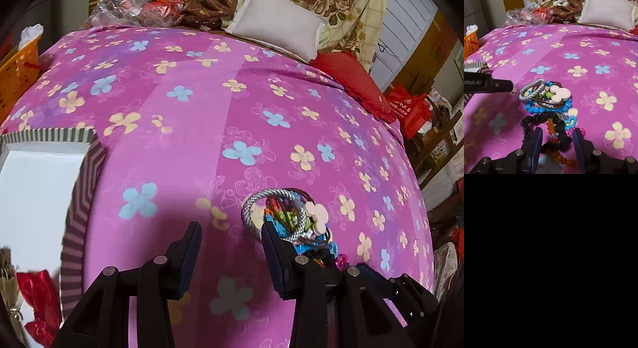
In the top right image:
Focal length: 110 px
The white pillow located at <608, 12> lies at a distance from the black scrunchie located at <559, 138> of about 0.83 meters.
Measured from the camera, the white pillow located at <608, 12> is 0.59 meters away.
The white flower-shaped charm located at <559, 92> sits deeper in the scene than the black scrunchie located at <559, 138>, by 0.05 meters.
The estimated depth of pixel <476, 156> from the camera is 0.13 meters.
